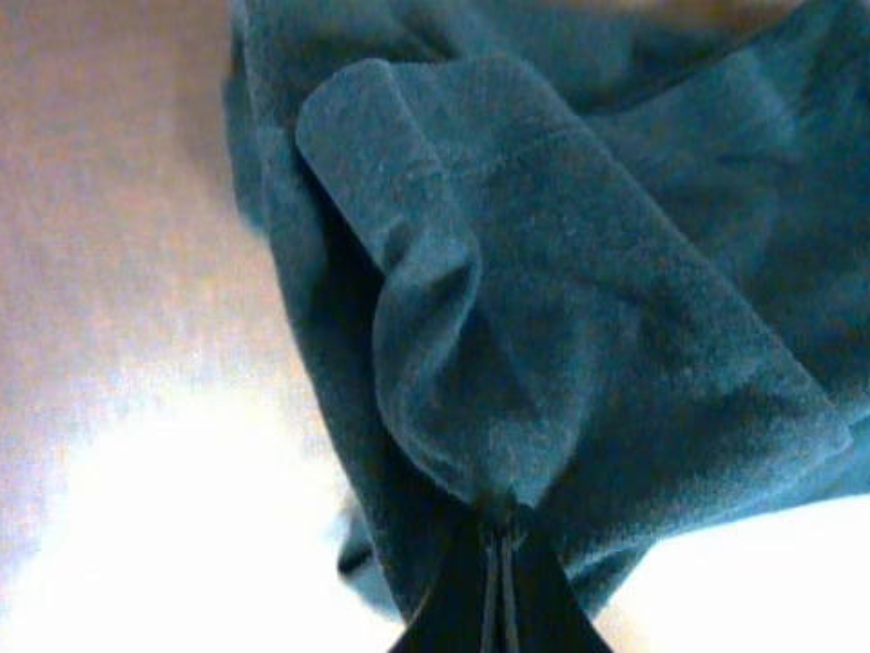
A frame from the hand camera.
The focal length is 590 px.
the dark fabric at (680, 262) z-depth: 19.0 centimeters.
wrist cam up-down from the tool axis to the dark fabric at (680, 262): 0.8 centimeters up.
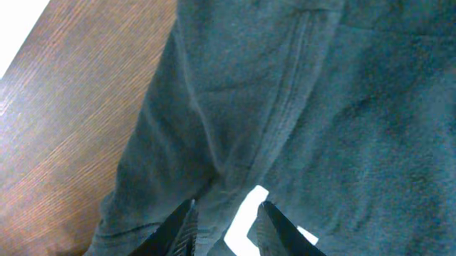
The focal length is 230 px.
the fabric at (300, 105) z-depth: 10.7 centimeters.
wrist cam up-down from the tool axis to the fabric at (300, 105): 3.6 centimeters up.
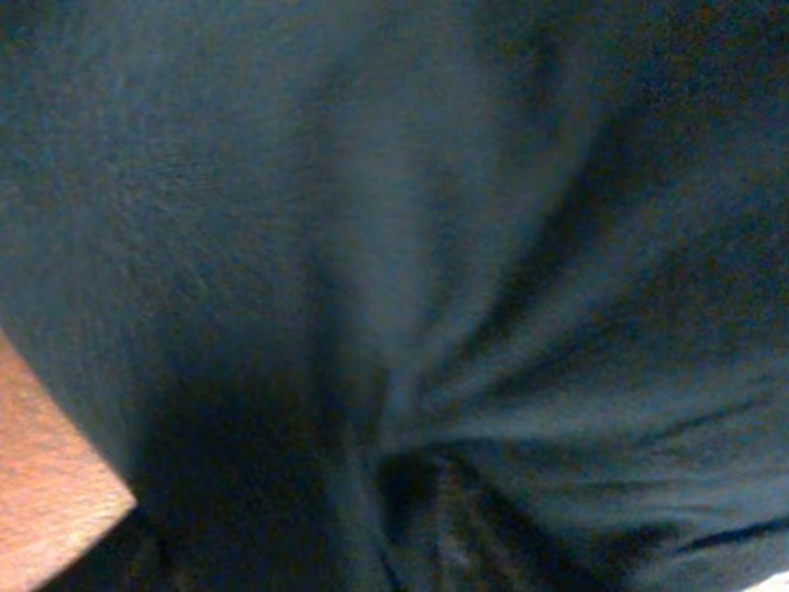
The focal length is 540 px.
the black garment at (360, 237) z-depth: 14.4 centimeters.
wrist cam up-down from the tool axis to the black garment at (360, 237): 2.3 centimeters up.
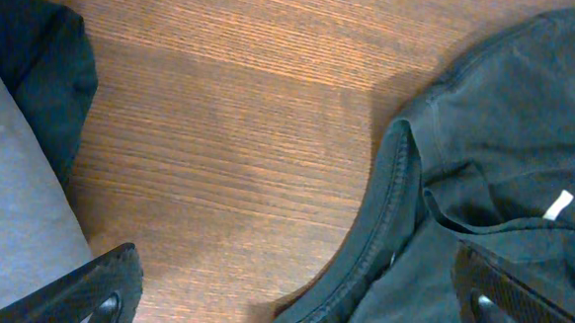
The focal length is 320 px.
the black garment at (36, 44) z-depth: 16.9 centimeters.
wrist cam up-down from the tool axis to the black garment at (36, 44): 4.6 centimeters up.
